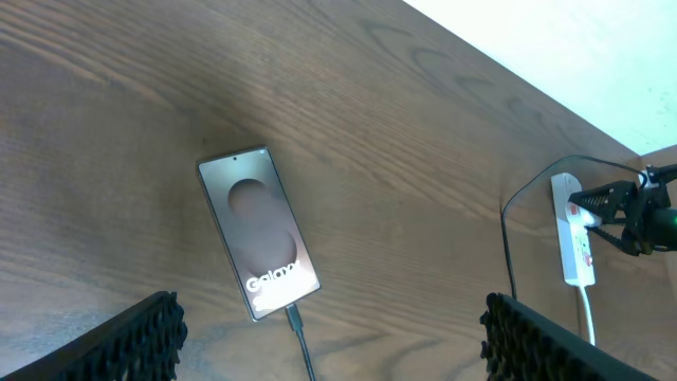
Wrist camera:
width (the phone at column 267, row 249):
7.4 cm.
